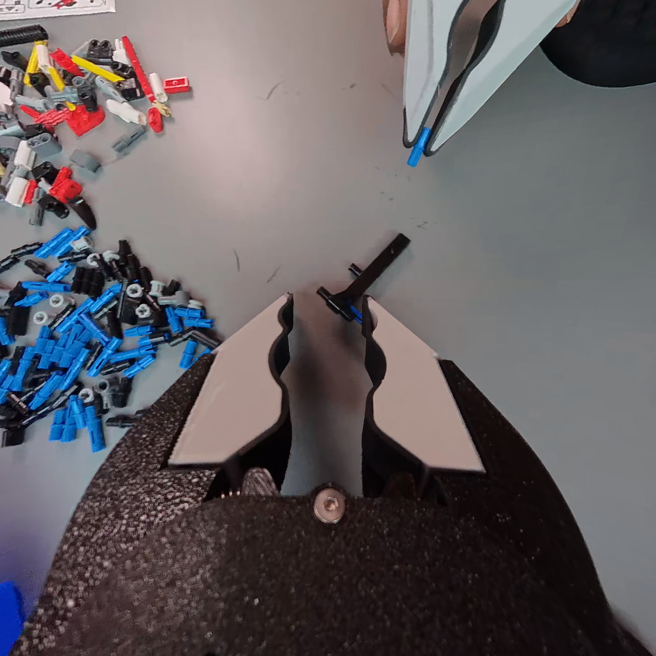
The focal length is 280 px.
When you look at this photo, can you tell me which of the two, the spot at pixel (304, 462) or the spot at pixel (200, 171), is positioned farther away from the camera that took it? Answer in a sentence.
The more distant is the spot at pixel (200, 171).
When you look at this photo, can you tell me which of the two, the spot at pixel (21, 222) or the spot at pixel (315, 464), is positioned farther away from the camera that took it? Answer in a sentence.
The more distant is the spot at pixel (21, 222).
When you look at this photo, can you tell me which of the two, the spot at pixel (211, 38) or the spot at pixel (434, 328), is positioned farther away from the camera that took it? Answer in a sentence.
The more distant is the spot at pixel (211, 38).
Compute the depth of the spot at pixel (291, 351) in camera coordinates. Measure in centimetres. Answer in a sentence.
The spot at pixel (291, 351) sits about 15.6 cm away.
